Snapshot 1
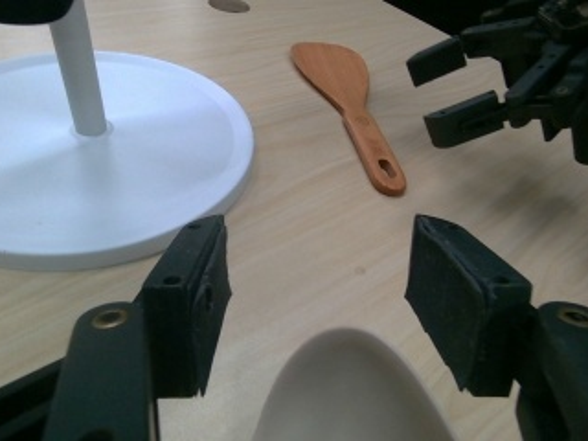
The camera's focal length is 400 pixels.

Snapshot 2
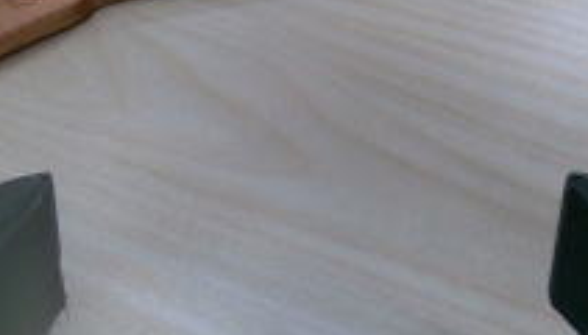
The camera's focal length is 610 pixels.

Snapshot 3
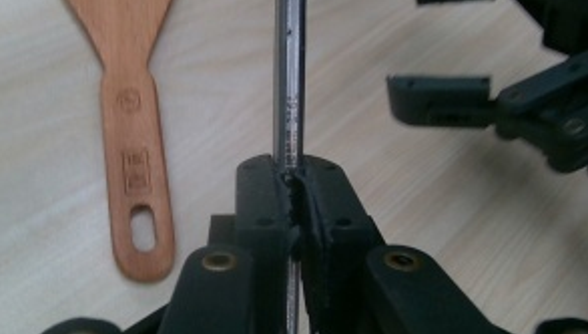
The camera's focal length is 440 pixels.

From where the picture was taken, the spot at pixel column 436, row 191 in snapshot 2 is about 15.0 centimeters away.
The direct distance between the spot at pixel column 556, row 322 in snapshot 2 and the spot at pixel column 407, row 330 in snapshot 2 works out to 3.2 centimeters.
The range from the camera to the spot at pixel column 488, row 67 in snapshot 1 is 47.0 centimeters.
